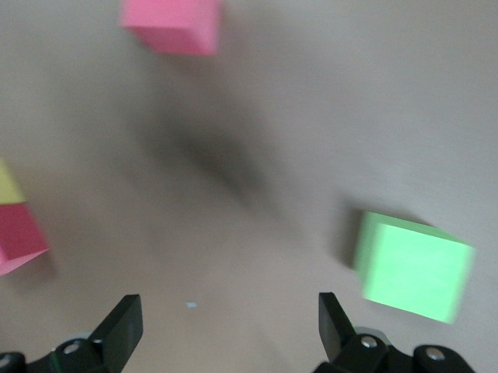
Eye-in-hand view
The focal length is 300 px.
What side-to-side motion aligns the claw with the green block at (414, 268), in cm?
12.9 centimeters to the right

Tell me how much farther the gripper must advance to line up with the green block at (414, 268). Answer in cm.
5.0 centimeters

